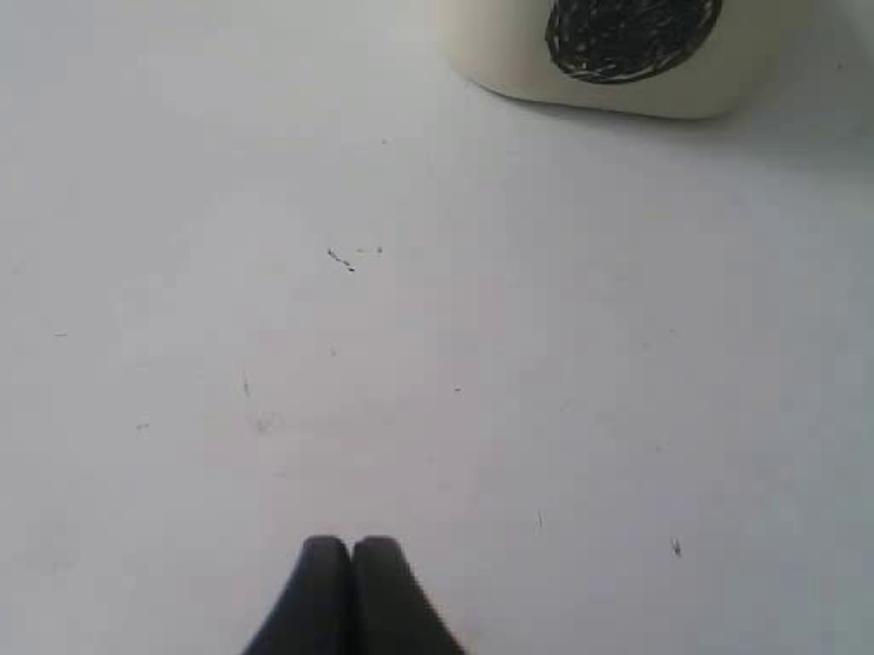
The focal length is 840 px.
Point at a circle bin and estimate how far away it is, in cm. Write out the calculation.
Location: (616, 52)
Opposite edges: (449, 59), (772, 59)
Span in pixels = 772 - 449 = 323 px
True span ~ 13.9 cm
Depth = focal length * true span / span in pixels = 840 * 13.9 / 323 = 36.1 cm
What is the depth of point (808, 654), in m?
0.24
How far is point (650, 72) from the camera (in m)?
0.37
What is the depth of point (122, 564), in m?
0.23
